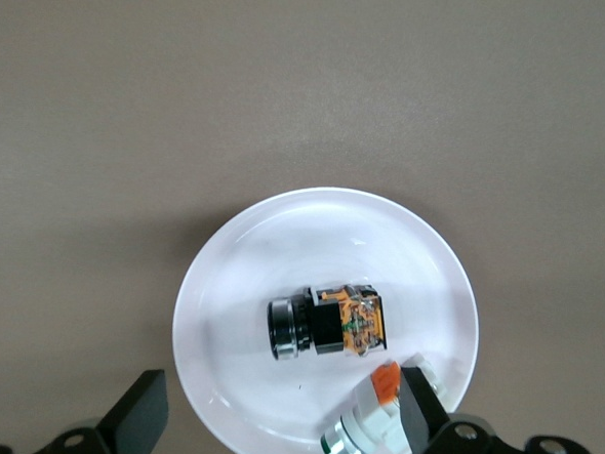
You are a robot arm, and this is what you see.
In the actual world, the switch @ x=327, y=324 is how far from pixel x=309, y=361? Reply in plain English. Pixel x=309, y=361 lies at a distance from the switch @ x=327, y=324 of about 1.7 inches.
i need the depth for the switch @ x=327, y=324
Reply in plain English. The switch @ x=327, y=324 sits 9.0 inches from the camera.
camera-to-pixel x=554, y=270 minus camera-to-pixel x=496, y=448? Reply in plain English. The front-to-back separation from pixel x=496, y=448 back to pixel x=554, y=270 is 6.2 inches.
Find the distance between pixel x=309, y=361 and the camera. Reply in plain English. The image puts pixel x=309, y=361 at a depth of 10.2 inches.
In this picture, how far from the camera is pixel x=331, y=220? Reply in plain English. Pixel x=331, y=220 is at a depth of 9.7 inches.
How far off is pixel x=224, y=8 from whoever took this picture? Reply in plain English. Relative to the camera, pixel x=224, y=8 sits at a depth of 9.3 inches.
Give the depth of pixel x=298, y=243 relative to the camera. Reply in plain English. Measured from the camera, pixel x=298, y=243 is 9.8 inches away.
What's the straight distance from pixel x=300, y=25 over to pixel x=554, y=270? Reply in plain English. From pixel x=300, y=25 to pixel x=554, y=270 it is 8.9 inches.
